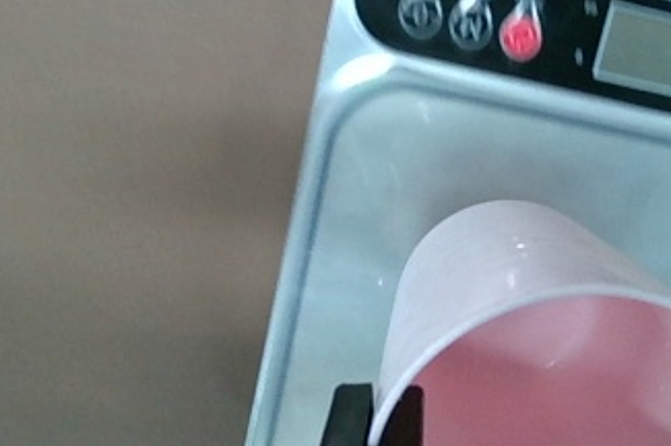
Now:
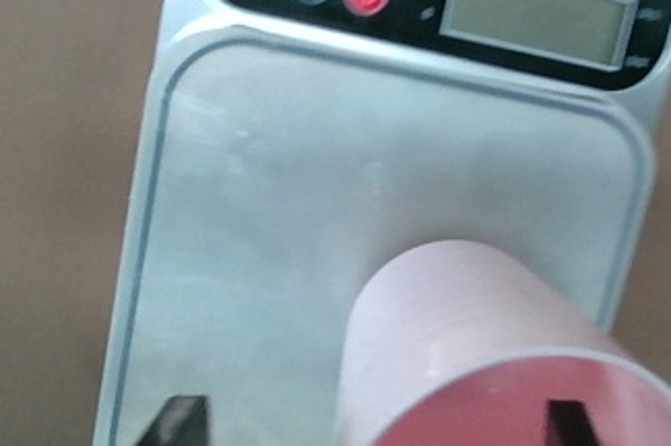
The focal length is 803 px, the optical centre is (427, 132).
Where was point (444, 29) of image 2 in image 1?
[596, 72]
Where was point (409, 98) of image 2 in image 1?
[562, 140]
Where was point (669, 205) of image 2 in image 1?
out of view
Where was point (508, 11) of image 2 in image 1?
[659, 53]
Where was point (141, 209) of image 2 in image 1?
[302, 243]
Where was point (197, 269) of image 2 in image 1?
[352, 300]
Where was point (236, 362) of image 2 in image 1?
hidden
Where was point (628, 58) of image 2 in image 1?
out of view
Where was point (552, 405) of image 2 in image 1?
on the gripper
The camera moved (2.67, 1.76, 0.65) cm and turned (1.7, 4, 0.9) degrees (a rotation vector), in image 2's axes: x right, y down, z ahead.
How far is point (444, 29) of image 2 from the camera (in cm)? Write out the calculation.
In image 1: (596, 72)
Lens distortion: small
With the camera's turn undone = (596, 72) rotated by (-1.7, -4, -0.9) degrees = (537, 94)
Disparity in x = 537 - 444 = 93 px
Pixels from centre = 537 - 427 = 110 px
Depth = (focal length * move right - pixels from centre * move ahead) / disparity = (803 * 2.67 - 110 * 0.65) / 93 = (2144.01 - 71.5) / 93 = 2072.51 / 93 = 22.3 cm
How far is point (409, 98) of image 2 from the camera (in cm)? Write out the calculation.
In image 1: (562, 140)
Lens distortion: small
With the camera's turn undone = (562, 140) rotated by (-1.7, -4, -0.9) degrees = (505, 162)
Disparity in x = 505 - 409 = 96 px
Pixels from centre = 505 - 427 = 78 px
Depth = (focal length * move right - pixels from centre * move ahead) / disparity = (803 * 2.67 - 78 * 0.65) / 96 = (2144.01 - 50.7) / 96 = 2093.31 / 96 = 21.8 cm
